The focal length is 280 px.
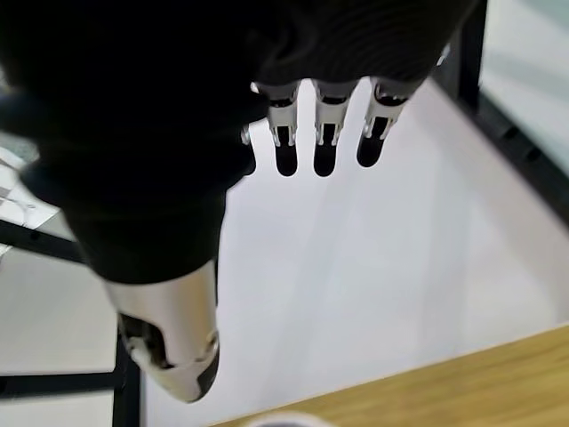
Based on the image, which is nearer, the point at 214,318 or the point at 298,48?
the point at 298,48

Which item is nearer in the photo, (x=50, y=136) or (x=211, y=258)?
(x=50, y=136)

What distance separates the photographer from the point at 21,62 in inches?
1.54

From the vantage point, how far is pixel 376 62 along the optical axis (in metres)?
0.06

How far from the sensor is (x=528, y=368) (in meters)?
0.21

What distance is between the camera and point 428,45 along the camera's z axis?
2.43 inches

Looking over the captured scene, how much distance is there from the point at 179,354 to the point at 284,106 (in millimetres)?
118

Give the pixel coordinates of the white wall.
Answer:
(373, 267)

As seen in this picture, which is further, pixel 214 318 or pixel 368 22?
pixel 214 318

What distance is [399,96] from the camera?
100mm

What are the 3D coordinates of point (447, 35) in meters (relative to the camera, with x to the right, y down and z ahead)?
(0.040, -0.044, 0.062)

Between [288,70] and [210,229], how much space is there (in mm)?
39

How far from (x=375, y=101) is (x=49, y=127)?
0.14 meters

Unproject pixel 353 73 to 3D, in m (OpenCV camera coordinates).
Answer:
(0.020, -0.036, 0.065)

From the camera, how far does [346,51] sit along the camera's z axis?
5.9cm

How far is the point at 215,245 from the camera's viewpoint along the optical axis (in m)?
0.07

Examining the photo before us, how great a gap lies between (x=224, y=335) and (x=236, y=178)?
0.42m

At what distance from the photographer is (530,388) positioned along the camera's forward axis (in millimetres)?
202
